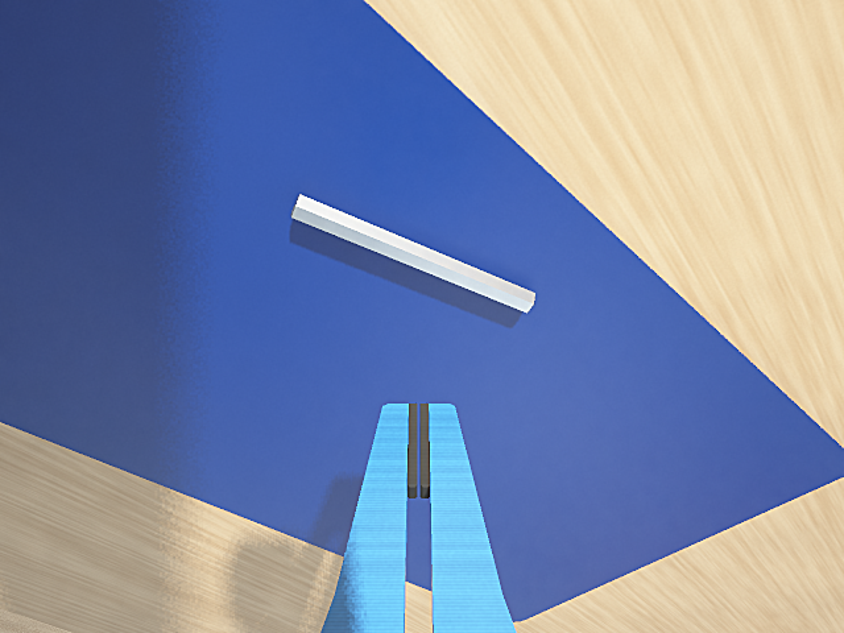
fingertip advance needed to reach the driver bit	53 millimeters
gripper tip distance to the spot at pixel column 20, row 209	138 millimeters
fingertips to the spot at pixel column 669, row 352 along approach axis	61 millimeters
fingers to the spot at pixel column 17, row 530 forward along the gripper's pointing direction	63 millimeters
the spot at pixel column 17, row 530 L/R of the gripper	left
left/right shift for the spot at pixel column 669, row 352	right 95 millimeters
